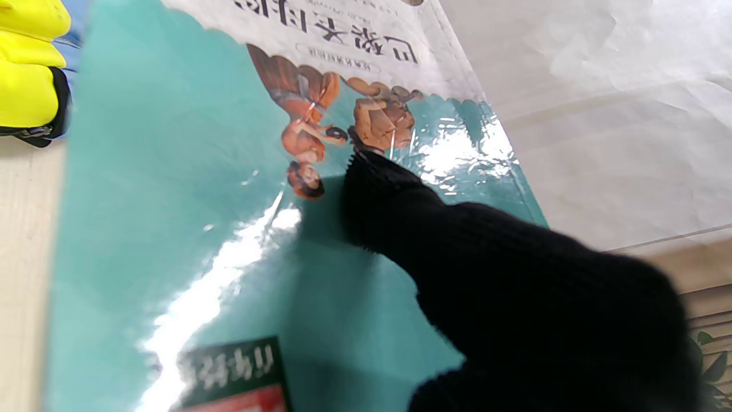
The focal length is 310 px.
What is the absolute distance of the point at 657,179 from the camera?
0.456m

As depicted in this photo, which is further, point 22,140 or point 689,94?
point 689,94

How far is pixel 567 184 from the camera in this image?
1.564ft

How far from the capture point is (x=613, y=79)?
505 millimetres

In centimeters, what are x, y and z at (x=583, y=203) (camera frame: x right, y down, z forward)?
(34.8, -0.3, 46.7)

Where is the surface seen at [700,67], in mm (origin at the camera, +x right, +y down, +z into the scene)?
(558, -221, 487)

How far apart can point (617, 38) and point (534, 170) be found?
0.928 ft

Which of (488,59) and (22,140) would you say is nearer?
(22,140)

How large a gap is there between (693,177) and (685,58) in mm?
208

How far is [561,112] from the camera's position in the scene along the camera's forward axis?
1.655 feet

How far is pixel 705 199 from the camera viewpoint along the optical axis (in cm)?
43.9

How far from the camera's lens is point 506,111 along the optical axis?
0.525 meters

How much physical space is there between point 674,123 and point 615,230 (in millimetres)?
198

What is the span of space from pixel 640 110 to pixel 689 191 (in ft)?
0.460

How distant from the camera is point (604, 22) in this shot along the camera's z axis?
1.749 feet

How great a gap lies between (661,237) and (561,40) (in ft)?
1.161

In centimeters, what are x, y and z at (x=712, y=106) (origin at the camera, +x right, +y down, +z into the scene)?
(55.3, -15.2, 46.8)

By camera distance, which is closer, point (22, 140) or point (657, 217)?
point (22, 140)

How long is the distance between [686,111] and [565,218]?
256 mm

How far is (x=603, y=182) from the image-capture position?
468 mm

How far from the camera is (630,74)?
0.503 meters
